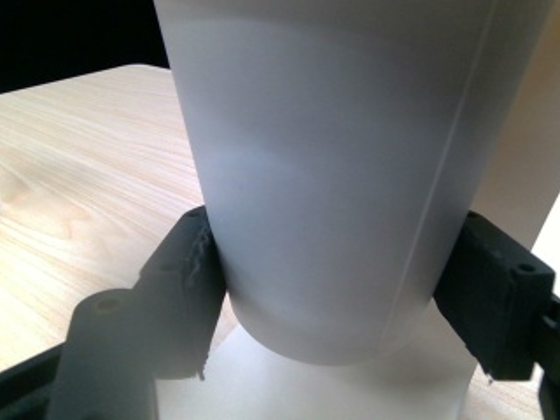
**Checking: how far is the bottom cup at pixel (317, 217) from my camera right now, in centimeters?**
About 5.9 centimeters

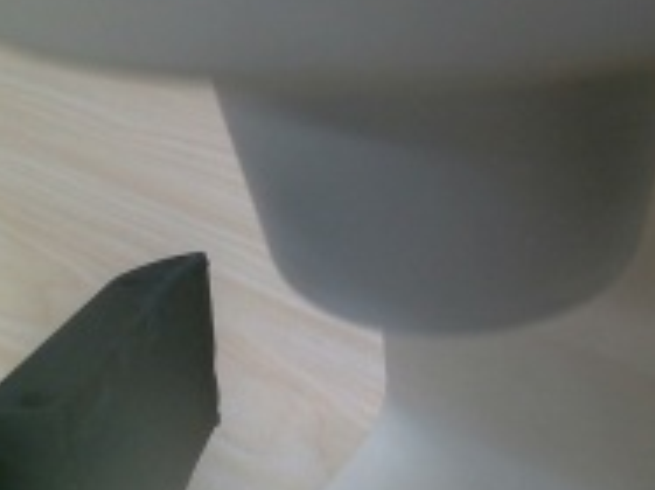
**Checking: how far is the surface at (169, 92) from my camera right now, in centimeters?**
About 47.7 centimeters

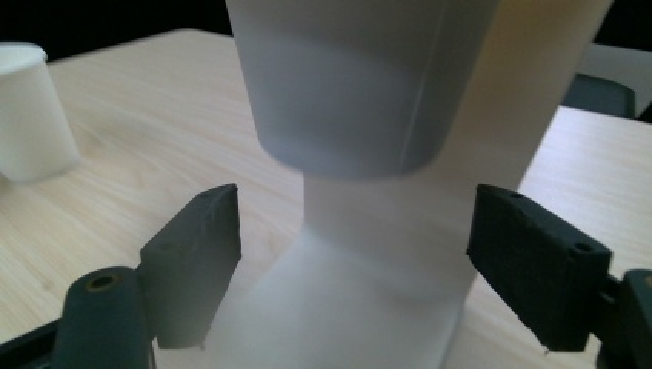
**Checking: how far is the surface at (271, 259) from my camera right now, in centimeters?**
About 21.3 centimeters

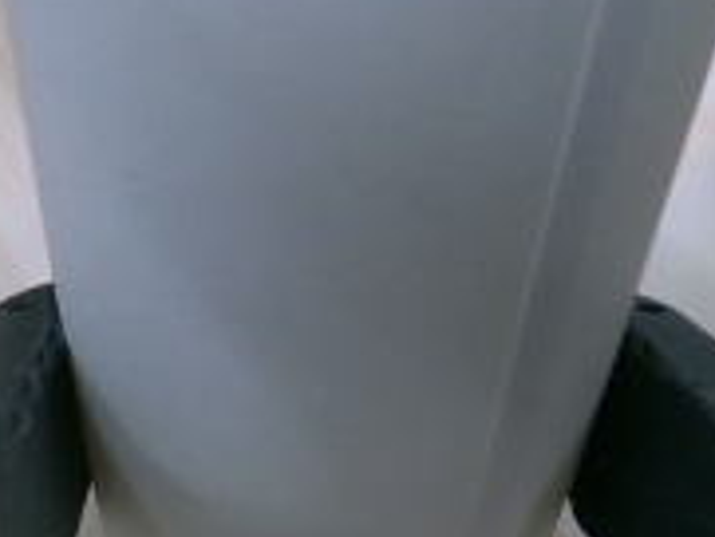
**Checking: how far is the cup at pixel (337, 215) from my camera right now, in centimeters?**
About 5.4 centimeters

